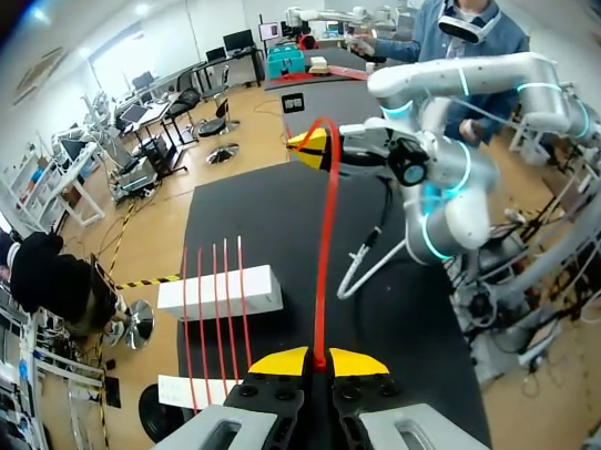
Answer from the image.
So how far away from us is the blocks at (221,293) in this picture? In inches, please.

around 17.4 inches

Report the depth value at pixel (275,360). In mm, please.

around 83 millimeters

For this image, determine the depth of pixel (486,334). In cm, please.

around 86.6 centimeters

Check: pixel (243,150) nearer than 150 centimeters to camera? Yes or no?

no

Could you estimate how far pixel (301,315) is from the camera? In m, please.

around 0.502 meters

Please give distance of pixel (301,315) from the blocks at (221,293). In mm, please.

around 186 millimeters

